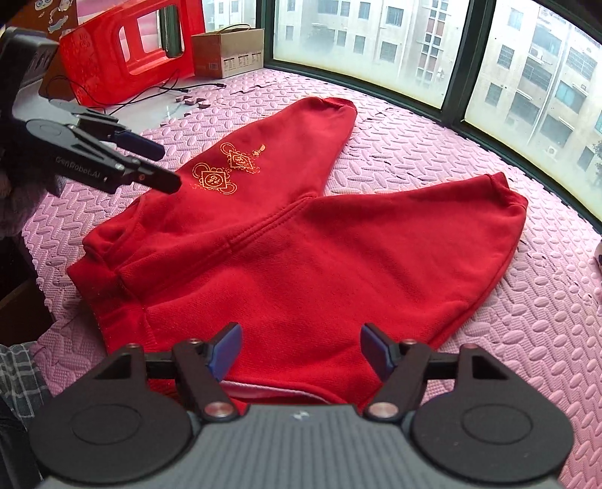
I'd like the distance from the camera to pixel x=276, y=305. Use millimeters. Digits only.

197

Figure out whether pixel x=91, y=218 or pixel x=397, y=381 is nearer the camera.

pixel x=397, y=381

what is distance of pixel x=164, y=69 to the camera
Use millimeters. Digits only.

612

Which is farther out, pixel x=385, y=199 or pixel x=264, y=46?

pixel x=264, y=46

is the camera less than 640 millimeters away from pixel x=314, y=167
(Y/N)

Y

